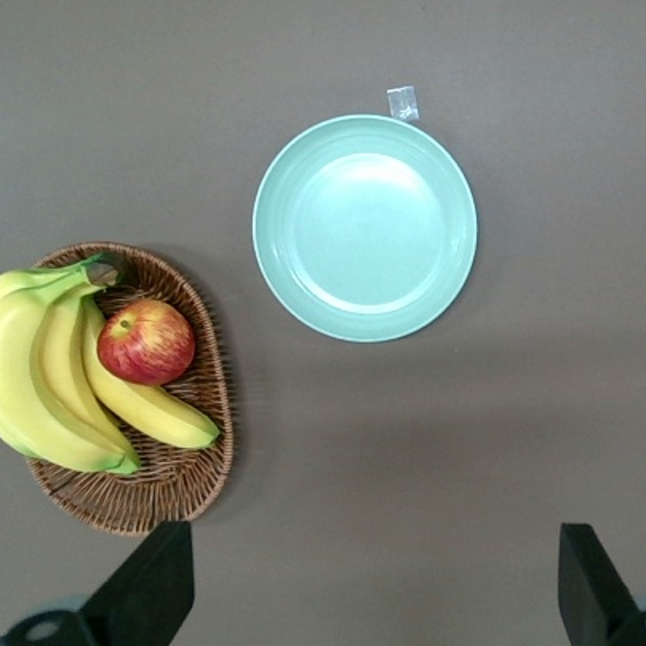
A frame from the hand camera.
> up or down in the picture so the gripper points at the small white tag at [402, 104]
up
> In gripper-forward terms, how far away is the small white tag at [402, 104] from the tips? Give it in mm. Roughly is fine.
397 millimetres
